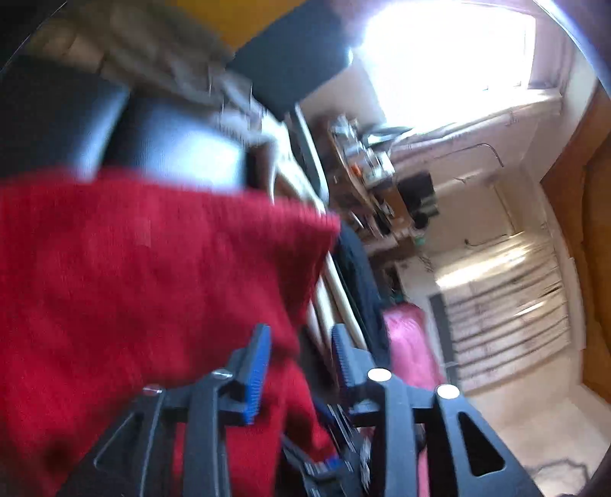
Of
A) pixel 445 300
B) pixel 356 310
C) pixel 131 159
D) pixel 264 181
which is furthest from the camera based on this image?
pixel 445 300

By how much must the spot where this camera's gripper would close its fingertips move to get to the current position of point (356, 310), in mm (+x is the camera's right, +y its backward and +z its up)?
(114, -331, -60)

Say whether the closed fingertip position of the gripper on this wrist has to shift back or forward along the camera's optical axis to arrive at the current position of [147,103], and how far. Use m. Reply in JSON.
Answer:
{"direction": "forward", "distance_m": 0.030}

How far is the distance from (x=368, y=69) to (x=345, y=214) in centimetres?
91.6

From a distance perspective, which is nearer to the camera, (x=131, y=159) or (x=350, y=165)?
(x=131, y=159)

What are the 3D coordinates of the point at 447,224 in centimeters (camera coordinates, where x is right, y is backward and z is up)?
(197.7, -268.5, 52.0)

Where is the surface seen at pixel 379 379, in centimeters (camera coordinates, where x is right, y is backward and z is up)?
(2.8, -7.3, -4.1)

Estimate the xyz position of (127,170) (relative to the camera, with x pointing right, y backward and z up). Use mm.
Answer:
(-142, -142, 76)

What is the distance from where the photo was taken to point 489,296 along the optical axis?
8.047 feet

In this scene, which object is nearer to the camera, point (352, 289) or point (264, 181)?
point (264, 181)

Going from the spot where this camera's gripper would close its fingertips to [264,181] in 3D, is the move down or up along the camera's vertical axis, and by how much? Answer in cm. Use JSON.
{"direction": "up", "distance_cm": 15.5}

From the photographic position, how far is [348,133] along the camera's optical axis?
1.22m

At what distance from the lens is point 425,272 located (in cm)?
284.0

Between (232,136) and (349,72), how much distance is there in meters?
1.06

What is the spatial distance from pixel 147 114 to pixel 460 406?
0.997 feet

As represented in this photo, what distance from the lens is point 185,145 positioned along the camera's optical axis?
0.689 feet

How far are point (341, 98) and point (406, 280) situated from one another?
2498 millimetres

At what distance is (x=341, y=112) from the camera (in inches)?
46.55

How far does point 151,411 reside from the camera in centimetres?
5.0

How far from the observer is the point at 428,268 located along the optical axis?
111.47 inches

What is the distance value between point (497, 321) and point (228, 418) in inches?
148.08

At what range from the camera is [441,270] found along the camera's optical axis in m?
2.75

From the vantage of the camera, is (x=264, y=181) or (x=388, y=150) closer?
(x=264, y=181)

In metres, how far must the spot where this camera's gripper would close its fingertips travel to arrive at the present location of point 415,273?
3.17

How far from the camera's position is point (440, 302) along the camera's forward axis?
8.959ft

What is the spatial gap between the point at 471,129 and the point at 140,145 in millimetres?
1909

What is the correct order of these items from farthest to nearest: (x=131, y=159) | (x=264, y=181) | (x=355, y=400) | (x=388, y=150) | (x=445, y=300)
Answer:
(x=445, y=300)
(x=388, y=150)
(x=264, y=181)
(x=131, y=159)
(x=355, y=400)
